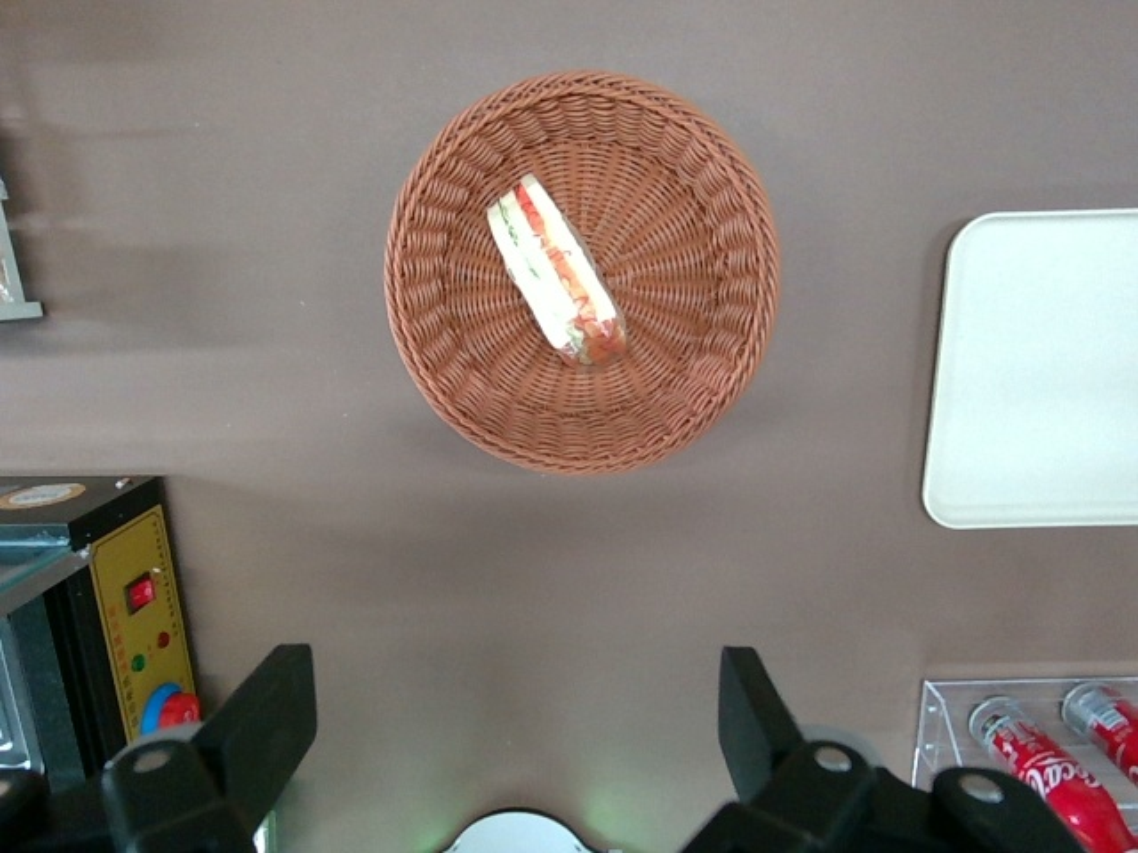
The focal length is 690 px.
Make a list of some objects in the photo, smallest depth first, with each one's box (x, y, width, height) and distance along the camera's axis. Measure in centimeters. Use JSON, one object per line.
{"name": "wrapped sandwich", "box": [487, 174, 141, 192], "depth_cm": 47.2}
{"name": "black and yellow machine", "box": [0, 476, 199, 315], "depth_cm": 52.2}
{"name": "brown wicker basket", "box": [386, 73, 393, 400], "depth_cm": 53.7}
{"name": "white tray", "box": [923, 210, 215, 318], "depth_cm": 58.5}
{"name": "red soda bottle", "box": [969, 697, 169, 156], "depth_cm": 60.9}
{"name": "clear plastic bin", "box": [912, 677, 226, 153], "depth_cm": 66.6}

